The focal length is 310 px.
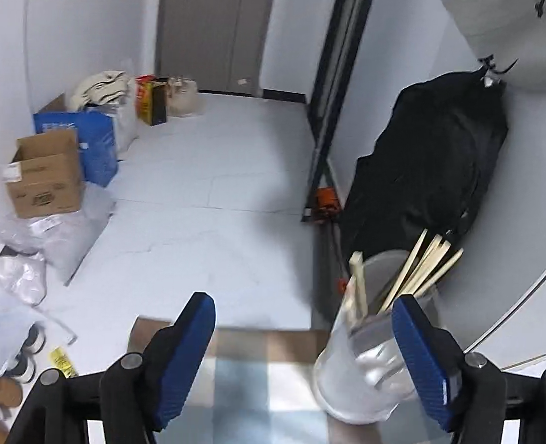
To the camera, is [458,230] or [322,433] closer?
[322,433]

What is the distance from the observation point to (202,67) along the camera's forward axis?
2.132 metres

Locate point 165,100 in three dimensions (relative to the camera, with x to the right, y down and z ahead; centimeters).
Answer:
(-64.8, -70.8, 164.0)

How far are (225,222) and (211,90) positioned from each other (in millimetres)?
1562

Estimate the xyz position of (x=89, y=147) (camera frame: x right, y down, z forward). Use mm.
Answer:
(-692, -274, 982)

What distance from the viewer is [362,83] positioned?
1.094 m

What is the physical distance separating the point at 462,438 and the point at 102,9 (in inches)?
73.49

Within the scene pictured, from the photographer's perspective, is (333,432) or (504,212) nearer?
(333,432)

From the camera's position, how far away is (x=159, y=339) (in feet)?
0.283

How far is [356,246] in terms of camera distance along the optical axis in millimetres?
603

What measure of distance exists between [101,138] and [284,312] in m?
0.949

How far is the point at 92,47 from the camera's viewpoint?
1.194m

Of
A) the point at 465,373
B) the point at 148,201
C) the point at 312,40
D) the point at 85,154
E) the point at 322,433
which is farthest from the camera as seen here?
the point at 312,40

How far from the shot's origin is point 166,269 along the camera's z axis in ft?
3.073

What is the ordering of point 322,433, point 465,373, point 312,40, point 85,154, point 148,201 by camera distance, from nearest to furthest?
point 465,373, point 322,433, point 85,154, point 148,201, point 312,40

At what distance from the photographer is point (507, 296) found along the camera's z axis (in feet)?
1.194

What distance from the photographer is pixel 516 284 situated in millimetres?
350

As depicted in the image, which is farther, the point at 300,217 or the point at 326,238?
the point at 300,217

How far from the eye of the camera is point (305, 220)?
117.5cm

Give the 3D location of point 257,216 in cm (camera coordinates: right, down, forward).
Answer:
(-6.1, -2.3, 119.9)

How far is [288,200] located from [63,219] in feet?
2.933

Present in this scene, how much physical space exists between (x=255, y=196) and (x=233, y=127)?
689 millimetres

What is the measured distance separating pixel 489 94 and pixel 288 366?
497 mm
